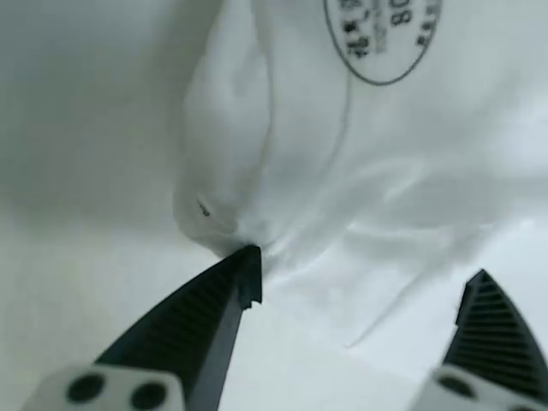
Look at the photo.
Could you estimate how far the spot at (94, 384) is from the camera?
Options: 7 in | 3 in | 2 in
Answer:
3 in
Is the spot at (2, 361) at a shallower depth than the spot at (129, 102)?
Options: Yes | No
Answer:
No
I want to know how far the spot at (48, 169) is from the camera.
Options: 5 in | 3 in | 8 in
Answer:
5 in
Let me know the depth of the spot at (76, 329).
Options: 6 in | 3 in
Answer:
6 in
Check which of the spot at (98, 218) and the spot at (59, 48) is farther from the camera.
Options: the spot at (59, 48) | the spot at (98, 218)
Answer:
the spot at (98, 218)
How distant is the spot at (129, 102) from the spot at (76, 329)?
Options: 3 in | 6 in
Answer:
3 in
